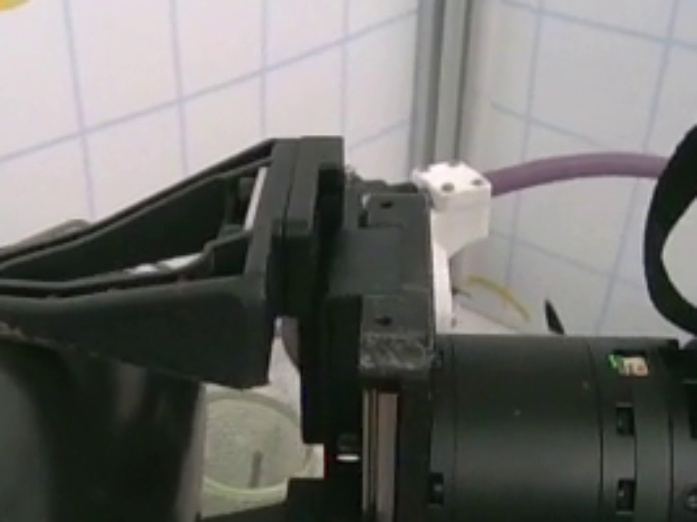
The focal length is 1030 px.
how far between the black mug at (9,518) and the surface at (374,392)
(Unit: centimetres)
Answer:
6.3 cm
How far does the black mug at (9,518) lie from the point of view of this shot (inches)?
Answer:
5.9 in
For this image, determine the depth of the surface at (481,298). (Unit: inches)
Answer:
31.5 in
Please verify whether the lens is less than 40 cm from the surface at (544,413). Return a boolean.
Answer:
true
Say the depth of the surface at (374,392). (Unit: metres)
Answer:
0.172 m
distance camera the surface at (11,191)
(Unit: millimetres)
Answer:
550 mm
